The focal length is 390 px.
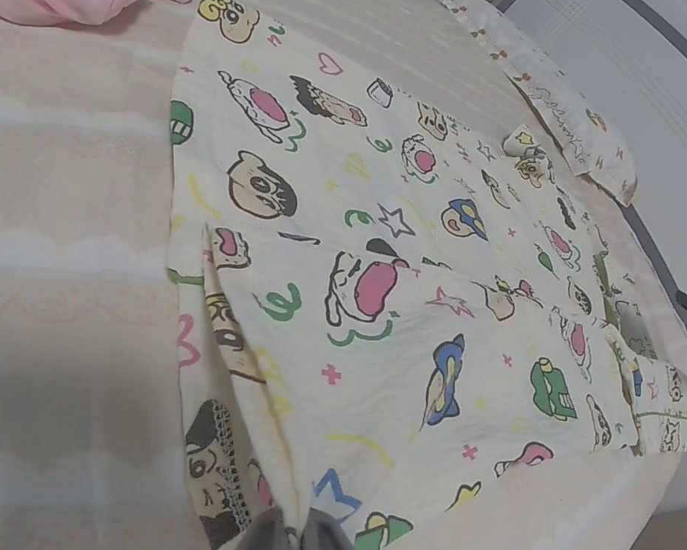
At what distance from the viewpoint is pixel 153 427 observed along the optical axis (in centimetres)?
10.3

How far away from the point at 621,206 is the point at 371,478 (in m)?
1.19

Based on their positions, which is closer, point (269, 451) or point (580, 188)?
point (269, 451)

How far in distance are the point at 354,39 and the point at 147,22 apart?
0.24m

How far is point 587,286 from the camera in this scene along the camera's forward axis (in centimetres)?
38.9

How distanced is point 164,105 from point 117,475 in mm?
177

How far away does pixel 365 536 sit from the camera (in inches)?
4.42

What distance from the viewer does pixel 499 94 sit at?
2.225 ft

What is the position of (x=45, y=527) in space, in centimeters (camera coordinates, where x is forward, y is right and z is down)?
(7.1, -7.8, 6.7)

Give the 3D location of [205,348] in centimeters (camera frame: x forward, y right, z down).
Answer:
(12.4, -4.7, 2.5)

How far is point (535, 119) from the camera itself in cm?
76.7

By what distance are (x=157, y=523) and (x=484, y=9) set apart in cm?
124.0

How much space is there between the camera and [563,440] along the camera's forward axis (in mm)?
199

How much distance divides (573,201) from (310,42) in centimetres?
43.8

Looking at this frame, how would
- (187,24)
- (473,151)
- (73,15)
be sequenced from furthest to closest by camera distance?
(473,151) → (187,24) → (73,15)

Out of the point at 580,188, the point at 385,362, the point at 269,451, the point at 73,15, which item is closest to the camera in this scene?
the point at 269,451

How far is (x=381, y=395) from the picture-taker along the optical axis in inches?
5.14

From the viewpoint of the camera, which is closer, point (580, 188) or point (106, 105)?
point (106, 105)

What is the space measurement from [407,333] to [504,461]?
0.259 ft

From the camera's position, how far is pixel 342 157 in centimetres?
23.9

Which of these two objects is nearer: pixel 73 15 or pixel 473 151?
pixel 73 15

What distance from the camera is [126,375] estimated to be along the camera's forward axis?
10.7 centimetres

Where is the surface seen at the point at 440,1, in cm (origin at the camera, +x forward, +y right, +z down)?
(97.4, 28.9, -77.4)
